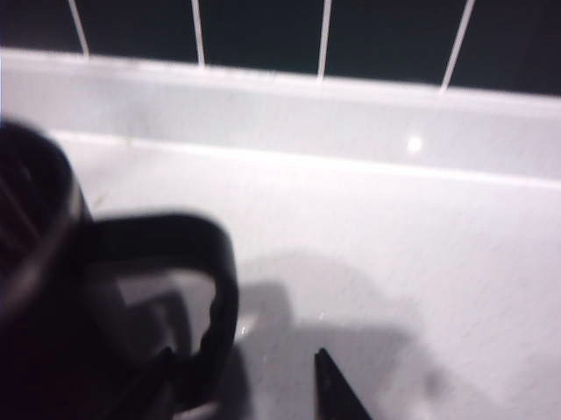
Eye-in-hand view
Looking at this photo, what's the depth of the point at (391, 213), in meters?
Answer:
Roughly 0.244 meters
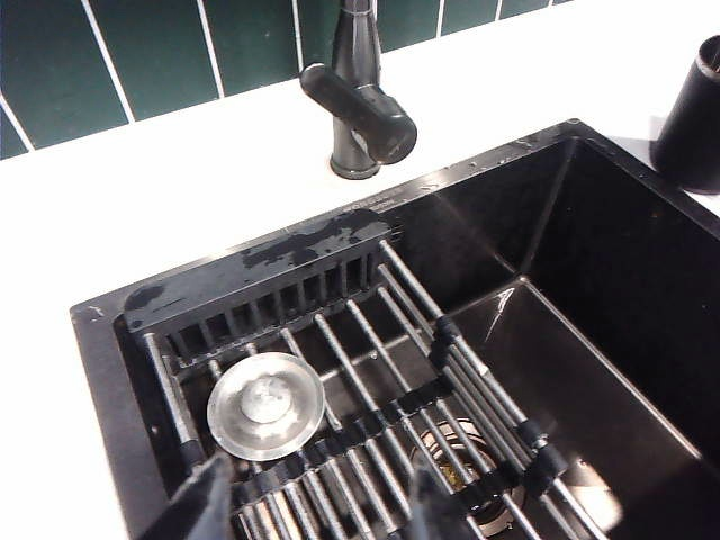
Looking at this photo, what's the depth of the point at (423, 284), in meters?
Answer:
Roughly 0.548 meters
